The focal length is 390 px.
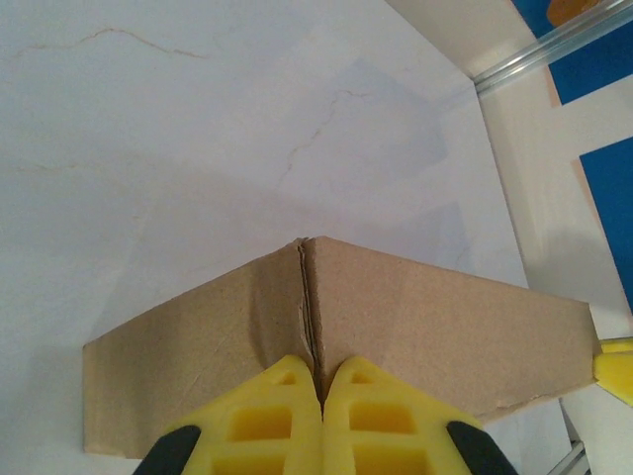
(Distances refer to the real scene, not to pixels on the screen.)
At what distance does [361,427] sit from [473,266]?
495 mm

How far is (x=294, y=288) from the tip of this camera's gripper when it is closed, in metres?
0.024

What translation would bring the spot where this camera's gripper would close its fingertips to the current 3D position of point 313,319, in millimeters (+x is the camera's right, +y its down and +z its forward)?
(-3, -15, 0)

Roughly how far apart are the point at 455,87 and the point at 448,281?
628 millimetres

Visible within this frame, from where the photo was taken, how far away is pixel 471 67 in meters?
0.817

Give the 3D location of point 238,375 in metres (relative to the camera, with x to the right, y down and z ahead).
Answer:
(-0.022, 0.040, 0.111)

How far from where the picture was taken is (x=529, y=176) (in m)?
0.781

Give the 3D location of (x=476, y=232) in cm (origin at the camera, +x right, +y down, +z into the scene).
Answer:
(23.0, -0.7, 56.1)

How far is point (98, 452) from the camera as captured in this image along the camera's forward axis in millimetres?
169

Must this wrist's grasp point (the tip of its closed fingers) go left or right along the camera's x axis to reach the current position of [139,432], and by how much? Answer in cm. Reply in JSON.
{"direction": "left", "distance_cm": 6.7}

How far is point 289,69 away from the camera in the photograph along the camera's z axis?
14.06 inches

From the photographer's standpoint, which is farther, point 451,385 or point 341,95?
point 341,95

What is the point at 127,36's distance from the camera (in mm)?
248

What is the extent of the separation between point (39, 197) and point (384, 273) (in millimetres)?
176

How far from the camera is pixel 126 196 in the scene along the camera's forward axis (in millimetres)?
220

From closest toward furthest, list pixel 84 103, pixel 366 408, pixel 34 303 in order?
pixel 366 408 < pixel 34 303 < pixel 84 103

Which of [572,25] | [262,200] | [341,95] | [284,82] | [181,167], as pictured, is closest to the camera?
[181,167]

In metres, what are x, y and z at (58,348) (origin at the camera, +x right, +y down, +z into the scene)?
(-0.120, 0.052, 0.178)

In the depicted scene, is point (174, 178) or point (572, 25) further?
point (572, 25)

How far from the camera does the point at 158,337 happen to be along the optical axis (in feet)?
0.461

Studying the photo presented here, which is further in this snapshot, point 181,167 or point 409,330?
point 181,167

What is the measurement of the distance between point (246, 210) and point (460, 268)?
321 millimetres

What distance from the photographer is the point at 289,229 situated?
302 millimetres

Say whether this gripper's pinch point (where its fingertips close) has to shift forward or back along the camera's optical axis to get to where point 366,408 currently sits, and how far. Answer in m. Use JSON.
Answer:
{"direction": "back", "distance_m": 0.023}

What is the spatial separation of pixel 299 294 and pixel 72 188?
0.545 feet

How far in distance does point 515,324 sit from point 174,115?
0.235 m

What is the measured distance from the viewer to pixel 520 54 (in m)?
0.796
